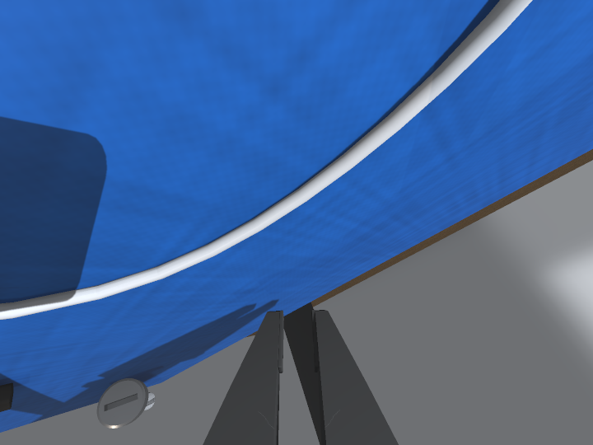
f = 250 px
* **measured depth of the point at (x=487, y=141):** 2.9 in
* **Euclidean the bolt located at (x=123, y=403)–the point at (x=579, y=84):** 11.7 in
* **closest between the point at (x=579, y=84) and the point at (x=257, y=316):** the point at (x=579, y=84)
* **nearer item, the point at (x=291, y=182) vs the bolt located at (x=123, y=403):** the point at (x=291, y=182)
